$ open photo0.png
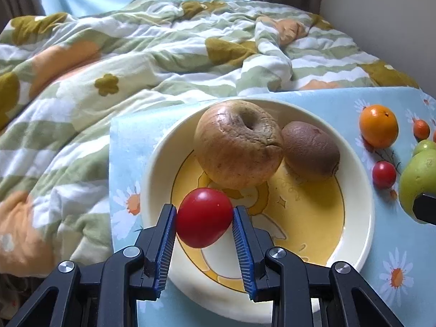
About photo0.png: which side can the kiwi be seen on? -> right
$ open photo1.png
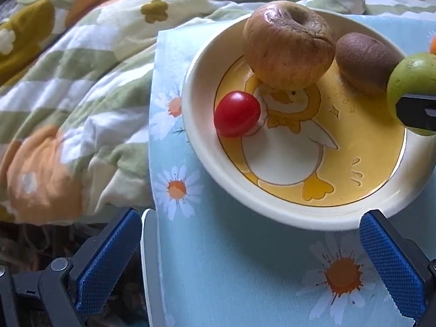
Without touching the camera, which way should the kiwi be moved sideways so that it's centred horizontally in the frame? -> left
